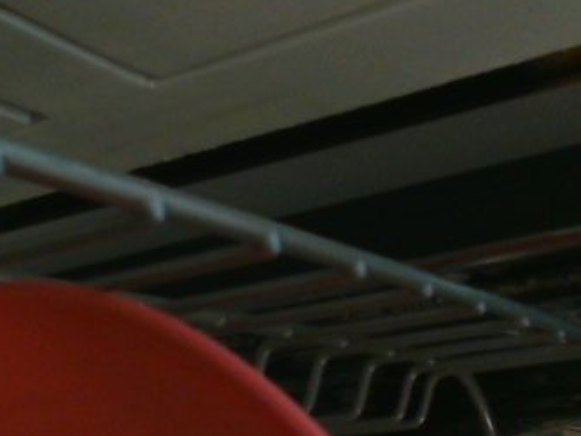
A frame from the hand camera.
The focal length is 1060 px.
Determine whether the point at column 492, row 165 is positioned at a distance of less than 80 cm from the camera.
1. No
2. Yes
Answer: 2
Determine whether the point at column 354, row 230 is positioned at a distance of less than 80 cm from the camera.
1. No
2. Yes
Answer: 2
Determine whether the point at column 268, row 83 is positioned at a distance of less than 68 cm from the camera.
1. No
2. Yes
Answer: 2
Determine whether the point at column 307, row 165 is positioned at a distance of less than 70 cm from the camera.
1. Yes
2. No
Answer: 1
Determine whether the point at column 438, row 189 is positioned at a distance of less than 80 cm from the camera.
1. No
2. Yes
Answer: 2
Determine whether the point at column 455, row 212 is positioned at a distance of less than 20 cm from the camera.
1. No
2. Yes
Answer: 1
